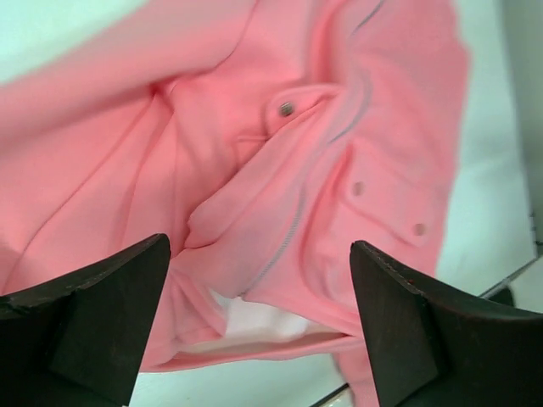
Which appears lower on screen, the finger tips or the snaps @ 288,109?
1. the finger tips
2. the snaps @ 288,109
1
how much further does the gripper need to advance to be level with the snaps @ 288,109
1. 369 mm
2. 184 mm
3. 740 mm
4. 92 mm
2
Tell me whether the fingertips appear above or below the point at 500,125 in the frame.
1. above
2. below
2
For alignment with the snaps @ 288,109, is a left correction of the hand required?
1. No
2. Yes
1
